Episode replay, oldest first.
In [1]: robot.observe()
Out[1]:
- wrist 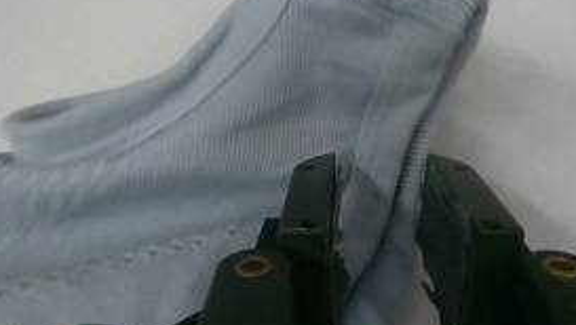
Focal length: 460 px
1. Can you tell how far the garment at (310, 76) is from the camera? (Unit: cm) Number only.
11.8
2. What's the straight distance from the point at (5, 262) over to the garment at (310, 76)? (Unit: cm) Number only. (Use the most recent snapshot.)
9.0
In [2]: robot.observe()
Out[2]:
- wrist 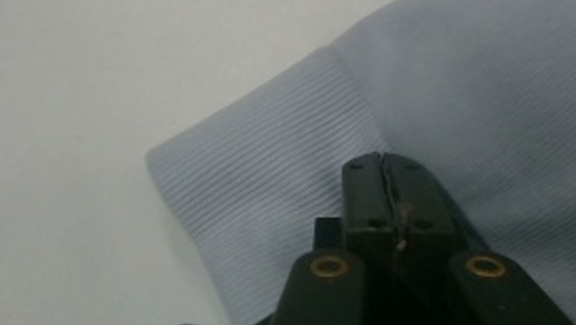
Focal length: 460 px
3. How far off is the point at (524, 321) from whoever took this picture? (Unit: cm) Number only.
5.7
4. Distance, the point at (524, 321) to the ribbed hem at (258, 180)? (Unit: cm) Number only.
7.2
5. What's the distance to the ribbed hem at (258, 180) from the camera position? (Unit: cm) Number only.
11.7
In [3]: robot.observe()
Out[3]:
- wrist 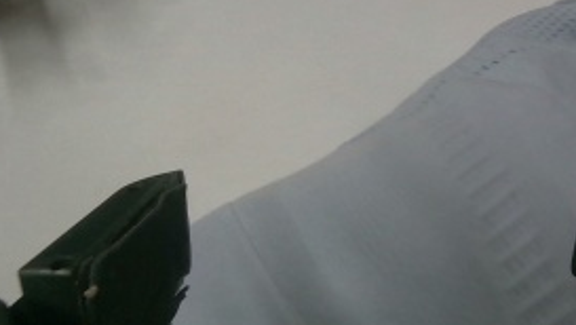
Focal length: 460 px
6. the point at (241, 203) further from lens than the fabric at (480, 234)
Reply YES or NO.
YES
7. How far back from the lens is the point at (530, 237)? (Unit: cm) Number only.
16.4
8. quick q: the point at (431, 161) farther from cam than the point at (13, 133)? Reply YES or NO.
NO
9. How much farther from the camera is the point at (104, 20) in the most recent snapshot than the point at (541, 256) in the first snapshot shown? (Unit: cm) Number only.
28.6
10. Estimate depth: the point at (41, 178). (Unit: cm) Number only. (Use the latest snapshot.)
26.2
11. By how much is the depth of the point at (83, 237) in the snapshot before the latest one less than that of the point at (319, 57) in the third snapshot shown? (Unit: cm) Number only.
13.3
